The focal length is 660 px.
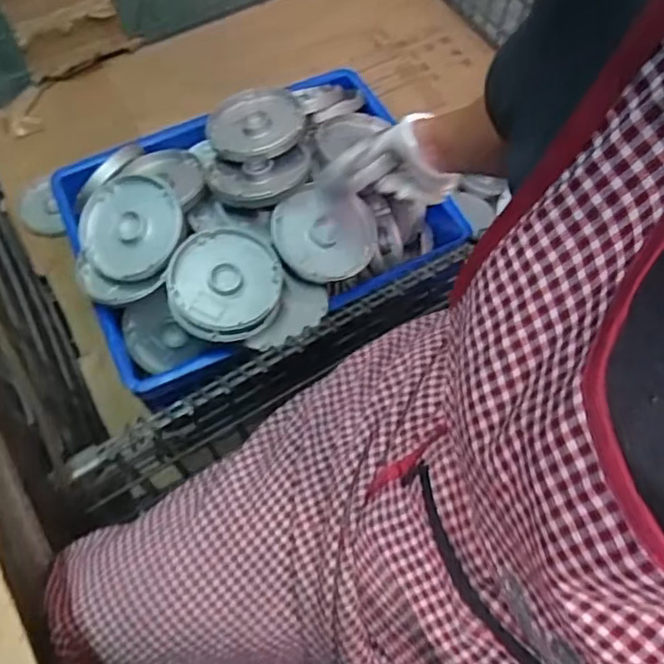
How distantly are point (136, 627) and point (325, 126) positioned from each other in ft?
2.479

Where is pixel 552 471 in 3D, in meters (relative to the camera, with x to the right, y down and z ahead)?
(0.076, 0.048, 0.228)

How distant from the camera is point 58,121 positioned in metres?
1.389

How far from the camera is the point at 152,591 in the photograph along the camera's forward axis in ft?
1.646

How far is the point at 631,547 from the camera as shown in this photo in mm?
200

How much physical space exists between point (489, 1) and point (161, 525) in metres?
1.567

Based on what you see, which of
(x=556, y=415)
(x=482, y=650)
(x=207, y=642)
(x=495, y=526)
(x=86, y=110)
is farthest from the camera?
(x=86, y=110)

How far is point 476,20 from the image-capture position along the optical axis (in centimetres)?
166.6

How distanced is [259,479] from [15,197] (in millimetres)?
1074

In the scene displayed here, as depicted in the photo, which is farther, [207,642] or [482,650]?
[207,642]

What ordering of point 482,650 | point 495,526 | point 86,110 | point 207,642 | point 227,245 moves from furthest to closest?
point 86,110 > point 227,245 > point 207,642 > point 482,650 > point 495,526

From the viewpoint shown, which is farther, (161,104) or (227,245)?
(161,104)

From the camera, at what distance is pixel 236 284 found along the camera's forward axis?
848mm

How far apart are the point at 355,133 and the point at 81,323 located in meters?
0.603

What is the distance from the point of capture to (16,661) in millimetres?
374

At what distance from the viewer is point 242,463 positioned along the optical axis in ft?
1.733

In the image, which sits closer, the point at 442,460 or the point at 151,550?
the point at 442,460

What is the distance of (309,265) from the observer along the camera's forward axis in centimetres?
88.2

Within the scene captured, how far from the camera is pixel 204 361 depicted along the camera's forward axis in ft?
2.846

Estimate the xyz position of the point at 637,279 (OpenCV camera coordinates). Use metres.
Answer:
(0.097, -0.017, 0.211)

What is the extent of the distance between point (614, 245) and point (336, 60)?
4.910 ft

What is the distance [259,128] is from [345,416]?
575 millimetres

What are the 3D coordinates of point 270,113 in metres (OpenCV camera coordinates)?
(-0.087, -0.312, 0.946)
